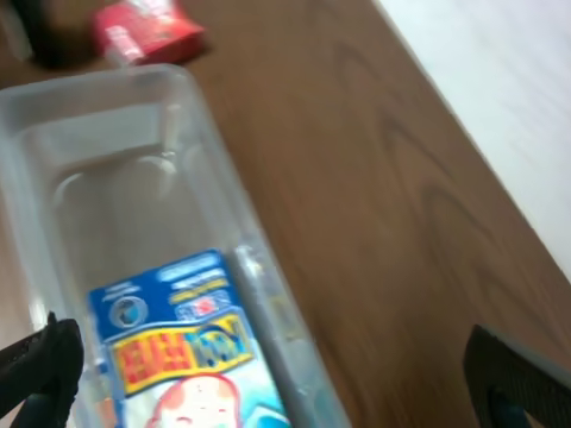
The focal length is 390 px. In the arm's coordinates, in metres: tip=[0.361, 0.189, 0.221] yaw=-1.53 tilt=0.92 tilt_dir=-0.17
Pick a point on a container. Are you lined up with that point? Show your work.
Container: at (124, 197)
Spot straight below the gripper: (200, 384)
Offset right in the image ≈ -0.076 m
Offset up in the image ≈ 0.149 m
Image right, in the arm's axes = (cos(yaw), sin(yaw)) = (cos(-1.53), sin(-1.53)) = (0.041, -0.999)
Image up, in the arm's axes = (-sin(yaw), cos(yaw)) = (0.999, 0.041)
Move = offset right × image right + offset up × image up = -0.076 × (0.041, -0.999) + 0.149 × (0.999, 0.041) = (0.146, 0.082) m
New position = tip + move = (0.361, 0.189) + (0.146, 0.082) = (0.507, 0.271) m
Distance to move = √(0.146² + 0.082²) = 0.167 m
Lined up (within 0.02 m)? 0.167 ≥ 0.02, so no
